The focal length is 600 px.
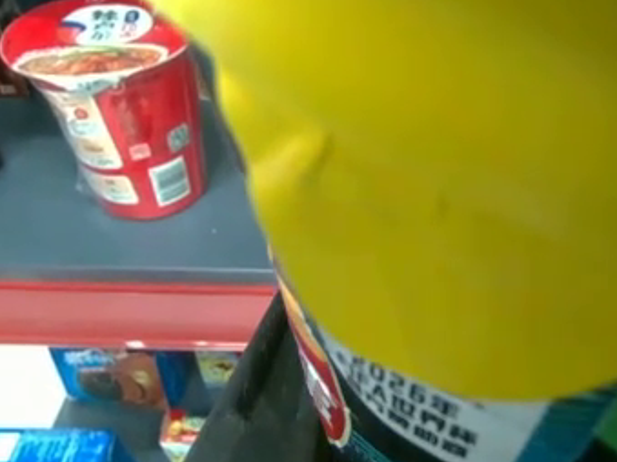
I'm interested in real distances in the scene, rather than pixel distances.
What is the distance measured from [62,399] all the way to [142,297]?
489 mm

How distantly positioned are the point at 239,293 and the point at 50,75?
0.141 meters

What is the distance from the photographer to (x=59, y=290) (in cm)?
35.6

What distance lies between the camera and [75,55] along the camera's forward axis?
1.055 ft

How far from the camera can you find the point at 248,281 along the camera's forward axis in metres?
0.349

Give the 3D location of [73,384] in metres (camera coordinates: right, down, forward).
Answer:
(-0.274, 0.184, 0.743)

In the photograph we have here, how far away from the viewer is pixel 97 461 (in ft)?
1.996

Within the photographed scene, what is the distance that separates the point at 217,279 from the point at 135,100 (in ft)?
0.339

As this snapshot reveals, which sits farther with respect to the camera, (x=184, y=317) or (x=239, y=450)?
(x=184, y=317)

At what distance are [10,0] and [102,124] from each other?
21.3 cm

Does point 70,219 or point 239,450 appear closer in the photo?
point 239,450

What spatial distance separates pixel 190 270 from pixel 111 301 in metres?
0.046

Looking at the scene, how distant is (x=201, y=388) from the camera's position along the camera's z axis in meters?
0.738

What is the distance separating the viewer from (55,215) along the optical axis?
15.44 inches

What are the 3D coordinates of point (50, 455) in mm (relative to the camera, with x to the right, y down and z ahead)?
(-251, 223, 615)

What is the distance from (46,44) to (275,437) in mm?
309

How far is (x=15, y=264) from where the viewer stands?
1.196 ft

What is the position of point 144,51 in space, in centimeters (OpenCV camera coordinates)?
(-8.0, -8.9, 32.2)

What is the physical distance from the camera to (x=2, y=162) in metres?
0.431

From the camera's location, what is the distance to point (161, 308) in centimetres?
35.4

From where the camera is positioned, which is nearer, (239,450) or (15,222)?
(239,450)
